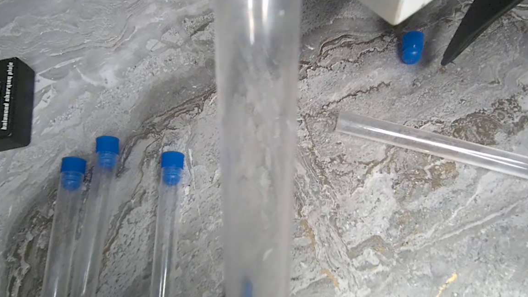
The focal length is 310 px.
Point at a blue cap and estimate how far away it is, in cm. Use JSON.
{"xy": [172, 173], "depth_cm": 22.0}
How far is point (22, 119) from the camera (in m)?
0.241
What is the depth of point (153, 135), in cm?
24.2
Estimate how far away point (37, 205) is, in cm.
22.8
